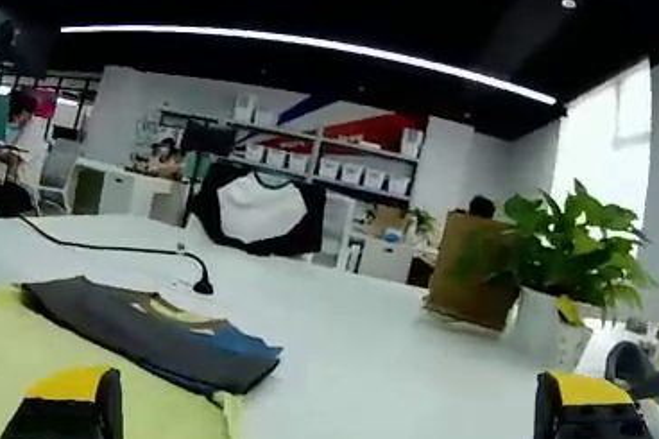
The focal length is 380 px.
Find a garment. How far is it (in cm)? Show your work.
Position in the image: (248, 214)
Opposite edges: (196, 198), (321, 228)
Size in pixels = sqrt((321 - 196)^2 + (228 - 198)^2) = 129 px
True size ≈ 45.5 cm
Depth = focal length * true size / size in pixels = 380 * 45.5 / 129 = 134.0 cm
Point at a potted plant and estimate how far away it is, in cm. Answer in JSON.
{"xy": [566, 255], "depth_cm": 61.0}
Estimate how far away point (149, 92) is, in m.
5.73
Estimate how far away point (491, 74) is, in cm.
374.4
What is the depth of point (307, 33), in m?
3.90
